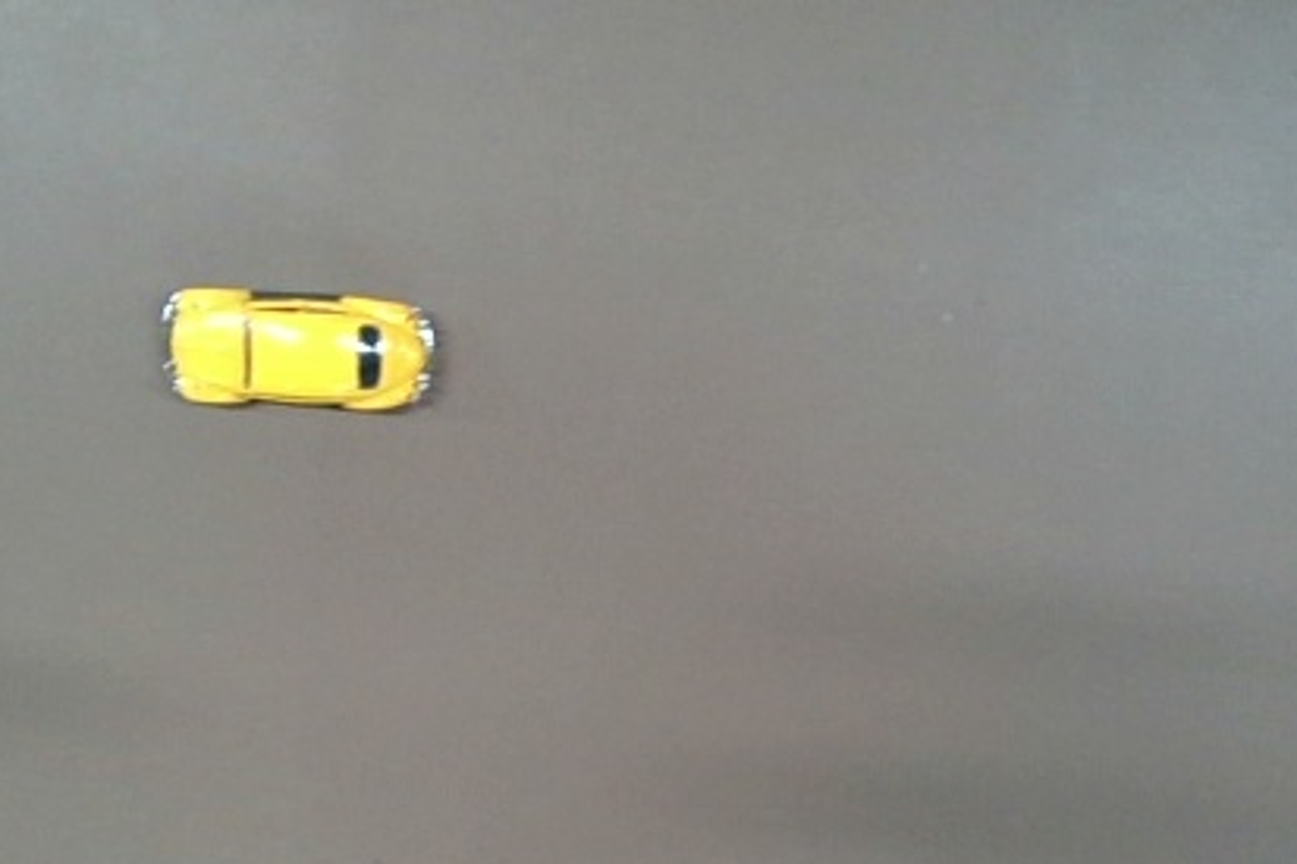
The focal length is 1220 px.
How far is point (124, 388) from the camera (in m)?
0.530
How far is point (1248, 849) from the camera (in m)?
0.576
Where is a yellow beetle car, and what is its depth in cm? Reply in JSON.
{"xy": [240, 344], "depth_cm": 49.4}
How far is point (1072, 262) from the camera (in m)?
0.508
